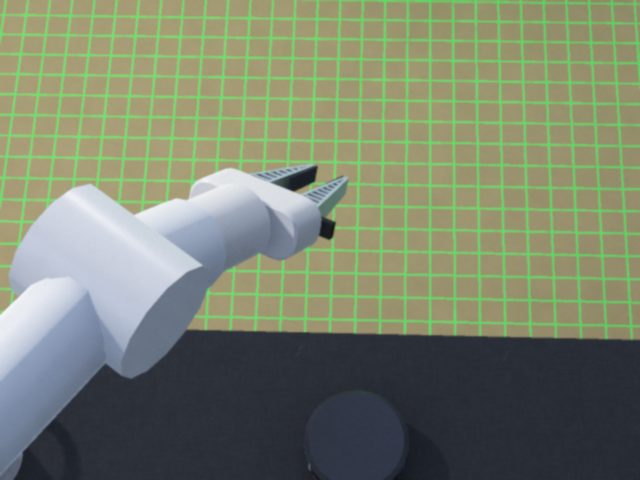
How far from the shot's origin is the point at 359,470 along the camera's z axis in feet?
3.476

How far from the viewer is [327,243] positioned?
2.085 metres

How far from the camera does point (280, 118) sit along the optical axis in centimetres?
217.1

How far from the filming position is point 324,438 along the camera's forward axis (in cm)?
107.0

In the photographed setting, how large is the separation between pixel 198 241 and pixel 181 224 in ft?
0.044

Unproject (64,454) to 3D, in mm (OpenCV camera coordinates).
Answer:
(-213, 179, 1107)

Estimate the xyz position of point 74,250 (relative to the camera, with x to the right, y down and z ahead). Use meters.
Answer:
(-0.127, 0.005, 0.687)

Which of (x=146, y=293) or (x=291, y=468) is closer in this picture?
(x=146, y=293)

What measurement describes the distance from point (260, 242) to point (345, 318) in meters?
1.240

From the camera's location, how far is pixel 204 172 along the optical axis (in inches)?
84.17

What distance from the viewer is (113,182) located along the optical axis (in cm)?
213.5

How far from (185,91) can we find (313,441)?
3.993 ft

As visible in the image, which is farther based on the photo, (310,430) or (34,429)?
(310,430)

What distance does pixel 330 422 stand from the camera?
1.075m

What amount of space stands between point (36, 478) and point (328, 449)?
0.246 metres

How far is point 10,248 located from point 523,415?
47.05 inches

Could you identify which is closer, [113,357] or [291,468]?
[113,357]

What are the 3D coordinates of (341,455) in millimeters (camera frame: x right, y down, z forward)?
(17, 173, 1065)

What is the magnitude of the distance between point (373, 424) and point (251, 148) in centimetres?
112.9

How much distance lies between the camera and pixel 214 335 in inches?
45.00

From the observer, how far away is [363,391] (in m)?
1.088
